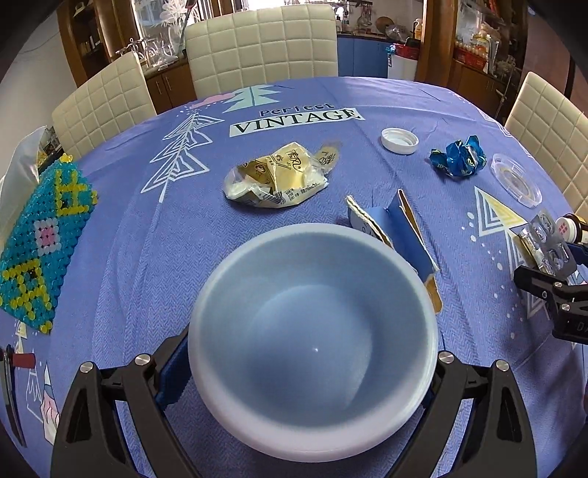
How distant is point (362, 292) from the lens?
0.287 feet

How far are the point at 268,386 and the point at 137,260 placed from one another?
14.4cm

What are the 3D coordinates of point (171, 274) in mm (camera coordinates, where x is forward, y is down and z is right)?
(142, 17, -86)

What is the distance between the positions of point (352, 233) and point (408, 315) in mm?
39

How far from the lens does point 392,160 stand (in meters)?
0.19

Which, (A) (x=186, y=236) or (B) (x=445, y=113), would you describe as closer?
(A) (x=186, y=236)

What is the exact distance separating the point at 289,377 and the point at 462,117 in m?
0.45

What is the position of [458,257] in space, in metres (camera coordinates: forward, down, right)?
(0.131, 0.005, 0.118)

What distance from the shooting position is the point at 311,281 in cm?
9.6

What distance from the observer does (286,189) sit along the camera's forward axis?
0.16m

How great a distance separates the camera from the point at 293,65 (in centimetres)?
44.6

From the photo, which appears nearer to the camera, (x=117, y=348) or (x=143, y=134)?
(x=117, y=348)

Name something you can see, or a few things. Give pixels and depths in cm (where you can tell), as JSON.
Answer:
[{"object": "blue tablecloth", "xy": [146, 228], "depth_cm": 16.9}, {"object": "beaded tissue box", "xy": [40, 242]}, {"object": "pale blue bowl", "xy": [312, 331], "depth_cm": 9.1}, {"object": "torn blue-and-gold packet", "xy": [400, 228], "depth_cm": 13.3}, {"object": "crumpled yellow wrapper", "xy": [279, 176], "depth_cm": 15.2}]

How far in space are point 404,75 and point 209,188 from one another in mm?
2074

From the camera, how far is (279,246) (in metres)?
0.09

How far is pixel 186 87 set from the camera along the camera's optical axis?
0.90 metres

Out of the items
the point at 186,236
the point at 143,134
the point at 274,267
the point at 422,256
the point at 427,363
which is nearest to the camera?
the point at 427,363

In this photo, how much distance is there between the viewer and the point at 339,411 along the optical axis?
0.07 meters
